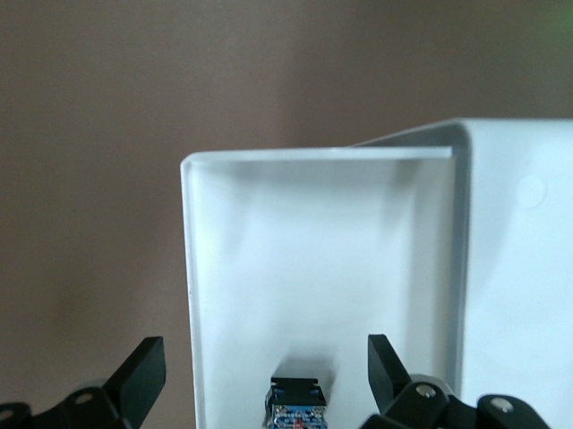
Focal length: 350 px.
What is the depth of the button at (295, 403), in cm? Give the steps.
Real size ≈ 3.7 cm
Edges: (265, 403), (326, 403)
Size in pixels = 326 − 265 = 61 px
Depth = focal length × real size / size in pixels = 350 × 3.7 / 61 = 21.2 cm
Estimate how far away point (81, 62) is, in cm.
38.0
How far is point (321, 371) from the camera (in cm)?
23.2
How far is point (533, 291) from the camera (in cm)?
15.3
